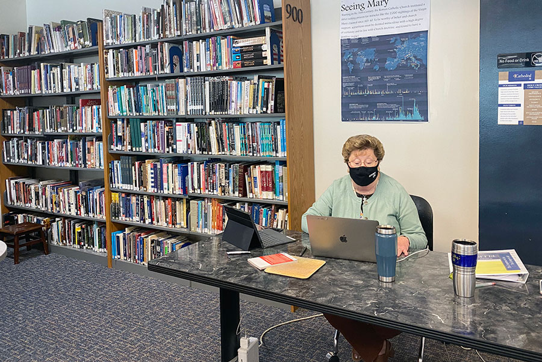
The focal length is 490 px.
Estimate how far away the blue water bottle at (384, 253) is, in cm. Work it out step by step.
Edge pixels: (386, 225), (386, 282)
True size: about 21.5 cm
Apparent size = 282 - 225 = 57 px
Distance = focal length * true size / apparent size = 490 * 21.5 / 57 = 184.8 cm
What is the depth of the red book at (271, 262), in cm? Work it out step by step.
Edge pixels: (251, 265), (294, 257)
True size: about 19.4 cm
Apparent size = sqrt((294 - 251)^2 + (265 - 257)^2) = 44 px
Distance = focal length * true size / apparent size = 490 * 19.4 / 44 = 216.0 cm
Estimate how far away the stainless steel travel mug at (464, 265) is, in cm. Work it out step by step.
Edge pixels: (464, 239), (464, 297)
True size: about 20.0 cm
Apparent size = 297 - 239 = 58 px
Distance = focal length * true size / apparent size = 490 * 20.0 / 58 = 169.0 cm
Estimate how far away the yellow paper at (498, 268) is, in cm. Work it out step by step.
Edge pixels: (476, 267), (519, 267)
True size: about 16.9 cm
Apparent size = 519 - 476 = 43 px
Distance = focal length * true size / apparent size = 490 * 16.9 / 43 = 192.6 cm
